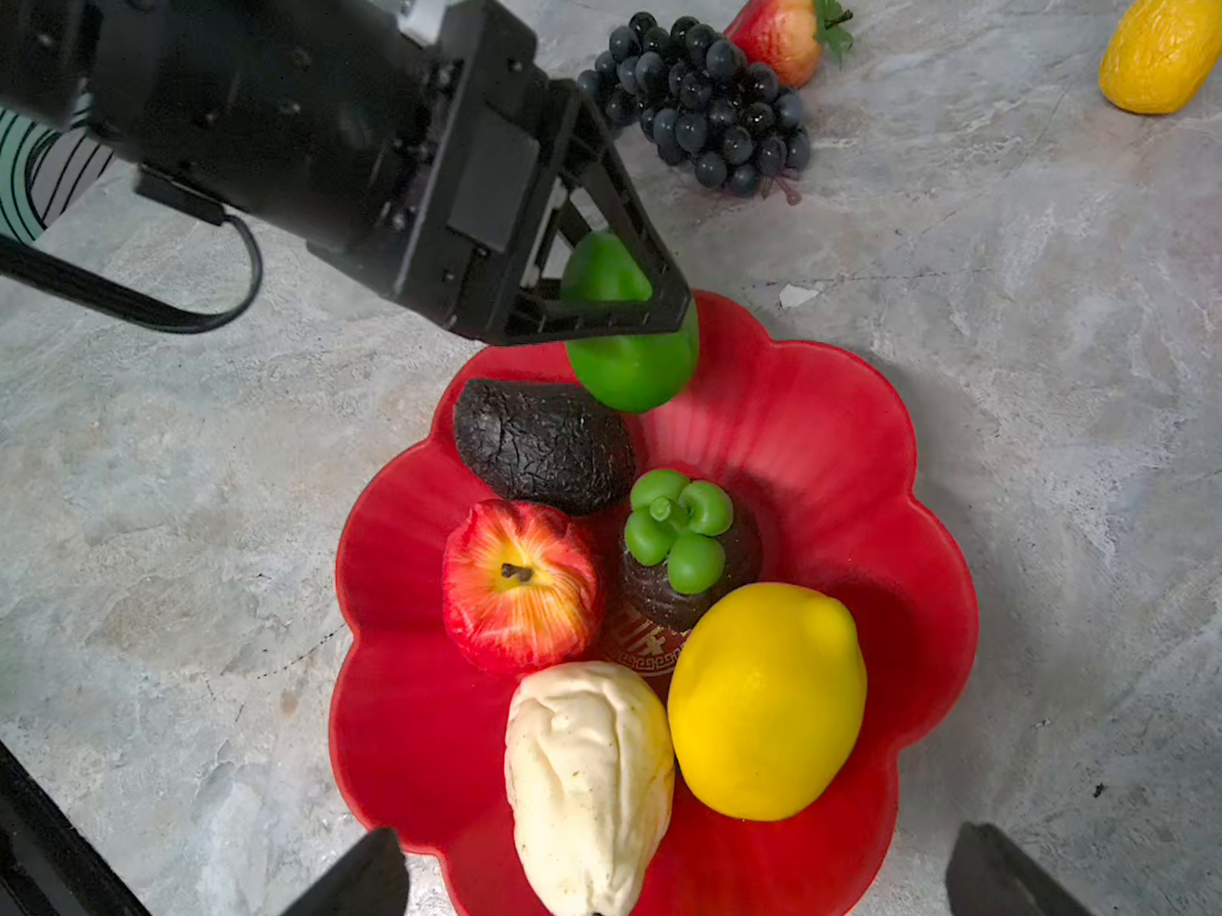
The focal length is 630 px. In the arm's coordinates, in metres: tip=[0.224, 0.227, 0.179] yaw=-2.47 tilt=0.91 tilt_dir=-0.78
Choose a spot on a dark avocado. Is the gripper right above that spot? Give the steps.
Dark avocado: pixel (541, 443)
Going straight down, the gripper lands at: (733, 833)
Gap right in the image ~ -0.071 m
Gap up in the image ~ 0.138 m
Image right, in the arm's axes = (cos(yaw), sin(yaw)) = (cos(-2.47), sin(-2.47)) = (-0.783, -0.622)
Image up, in the arm's axes = (-sin(yaw), cos(yaw)) = (0.622, -0.783)
Move = gap right * image right + gap up * image up = -0.071 * (-0.783, -0.622) + 0.138 * (0.622, -0.783) = (0.141, -0.064) m
Target = tip + move = (0.224, 0.227) + (0.141, -0.064) = (0.365, 0.163) m
Length of the move = sqrt(0.141**2 + (-0.064)**2) = 0.155 m
Lined up (within 0.02 m)? 0.155 >= 0.02, so no
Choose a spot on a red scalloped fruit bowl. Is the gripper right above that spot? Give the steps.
Red scalloped fruit bowl: pixel (790, 423)
Going straight down, the gripper lands at: (733, 833)
Gap right in the image ~ 0.034 m
Gap up in the image ~ 0.155 m
Image right, in the arm's axes = (cos(yaw), sin(yaw)) = (cos(-2.47), sin(-2.47)) = (-0.783, -0.622)
Image up, in the arm's axes = (-sin(yaw), cos(yaw)) = (0.622, -0.783)
Move = gap right * image right + gap up * image up = 0.034 * (-0.783, -0.622) + 0.155 * (0.622, -0.783) = (0.070, -0.143) m
Target = tip + move = (0.224, 0.227) + (0.070, -0.143) = (0.294, 0.084) m
Length of the move = sqrt(0.070**2 + (-0.143)**2) = 0.159 m
Lined up (within 0.02 m)? 0.159 >= 0.02, so no
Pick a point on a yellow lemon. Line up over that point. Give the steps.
Yellow lemon: pixel (771, 670)
Going straight down, the gripper lands at: (733, 833)
Gap right in the image ~ 0.018 m
Gap up in the image ~ 0.043 m
Image right, in the arm's axes = (cos(yaw), sin(yaw)) = (cos(-2.47), sin(-2.47)) = (-0.783, -0.622)
Image up, in the arm's axes = (-sin(yaw), cos(yaw)) = (0.622, -0.783)
Move = gap right * image right + gap up * image up = 0.018 * (-0.783, -0.622) + 0.043 * (0.622, -0.783) = (0.013, -0.045) m
Target = tip + move = (0.224, 0.227) + (0.013, -0.045) = (0.237, 0.182) m
Length of the move = sqrt(0.013**2 + (-0.045)**2) = 0.047 m
Lined up before moving (within 0.02 m)? 0.047 >= 0.02, so no
